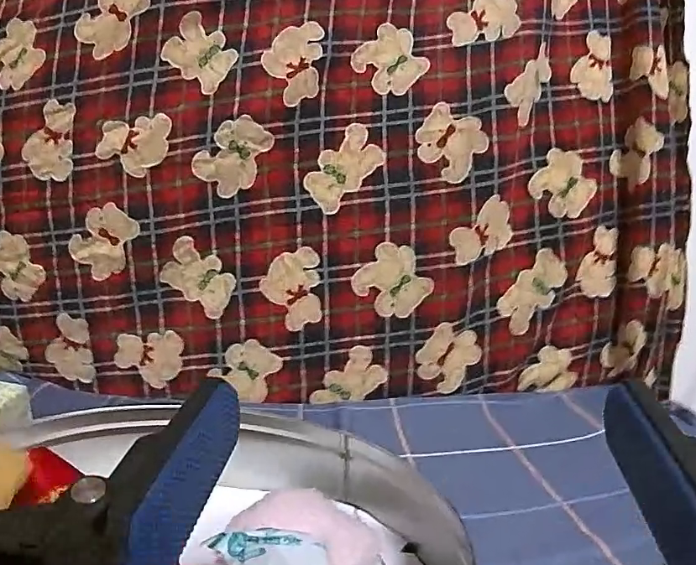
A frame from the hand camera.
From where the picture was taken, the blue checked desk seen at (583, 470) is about 35.1cm away.
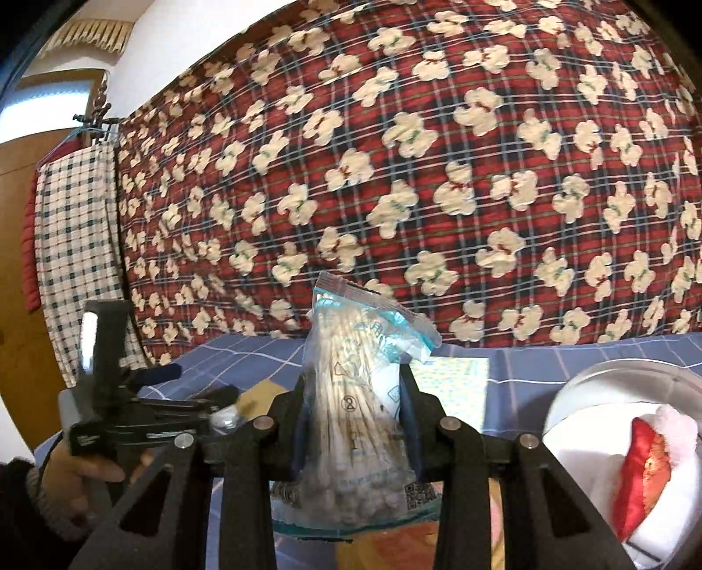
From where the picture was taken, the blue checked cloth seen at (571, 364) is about 29.6cm away.
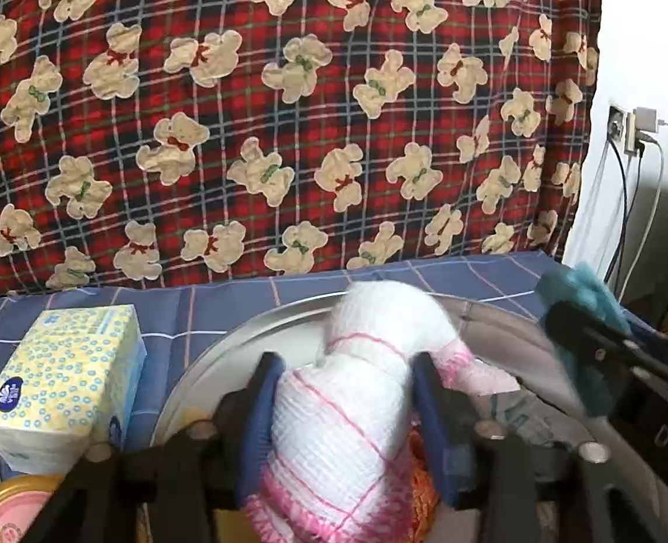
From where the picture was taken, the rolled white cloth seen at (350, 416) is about 9.3cm away.
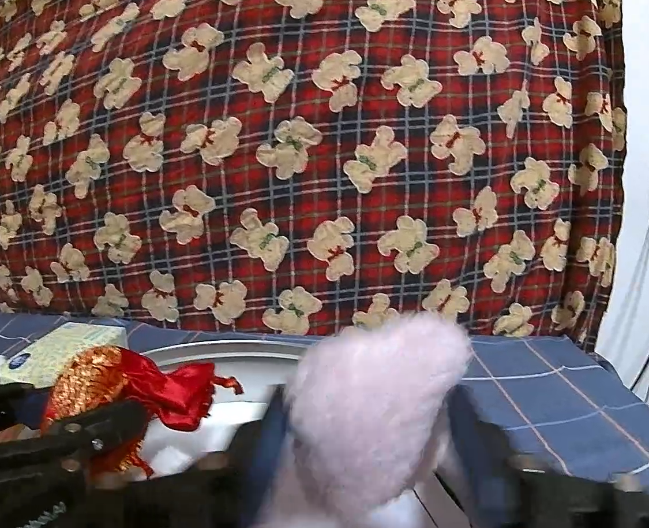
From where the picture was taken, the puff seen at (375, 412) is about 10.5cm away.
